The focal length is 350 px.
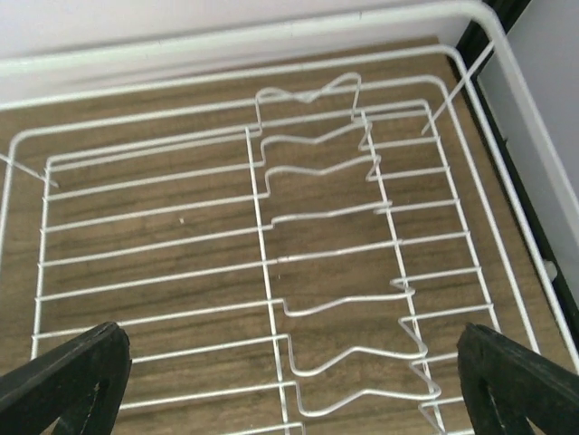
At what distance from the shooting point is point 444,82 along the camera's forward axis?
0.369m

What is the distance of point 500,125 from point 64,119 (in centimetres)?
47.7

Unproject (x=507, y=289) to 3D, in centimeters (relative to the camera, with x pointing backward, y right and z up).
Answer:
(-29.9, 18.8, -6.1)

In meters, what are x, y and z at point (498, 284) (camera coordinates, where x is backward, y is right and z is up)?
(-0.301, 0.181, -0.057)

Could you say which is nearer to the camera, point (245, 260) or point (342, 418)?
point (342, 418)

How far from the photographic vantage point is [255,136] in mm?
352

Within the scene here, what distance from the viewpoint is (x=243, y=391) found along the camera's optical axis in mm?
279

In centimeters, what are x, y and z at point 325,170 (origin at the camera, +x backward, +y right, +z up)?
(-33.8, 3.6, 4.5)

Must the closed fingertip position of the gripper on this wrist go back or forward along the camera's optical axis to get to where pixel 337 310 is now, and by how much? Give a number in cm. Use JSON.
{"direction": "forward", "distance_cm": 20.2}

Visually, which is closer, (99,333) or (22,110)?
(99,333)

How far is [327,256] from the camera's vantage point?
312 mm

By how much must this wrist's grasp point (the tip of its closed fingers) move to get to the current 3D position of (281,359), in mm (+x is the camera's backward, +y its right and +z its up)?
(-191, -6, -81)

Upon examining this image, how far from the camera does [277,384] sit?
27.6 centimetres

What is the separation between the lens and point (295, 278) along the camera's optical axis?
12.09 inches

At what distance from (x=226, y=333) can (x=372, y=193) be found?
0.180m

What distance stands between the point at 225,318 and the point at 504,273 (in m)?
0.243

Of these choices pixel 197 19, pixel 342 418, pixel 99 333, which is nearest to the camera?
pixel 99 333

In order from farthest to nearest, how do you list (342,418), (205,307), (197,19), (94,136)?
(94,136)
(197,19)
(205,307)
(342,418)

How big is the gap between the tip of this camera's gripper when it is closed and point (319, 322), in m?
0.208

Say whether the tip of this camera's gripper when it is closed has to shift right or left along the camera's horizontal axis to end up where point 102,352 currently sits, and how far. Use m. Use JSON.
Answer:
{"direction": "left", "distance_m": 0.045}

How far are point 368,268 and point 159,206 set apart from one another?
200 mm

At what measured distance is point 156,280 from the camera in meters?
0.307

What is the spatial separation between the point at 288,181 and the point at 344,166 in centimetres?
5.6

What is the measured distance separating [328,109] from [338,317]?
205mm

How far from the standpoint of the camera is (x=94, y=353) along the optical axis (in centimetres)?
7.9

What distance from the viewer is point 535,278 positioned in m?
0.301

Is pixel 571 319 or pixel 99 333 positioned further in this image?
pixel 571 319
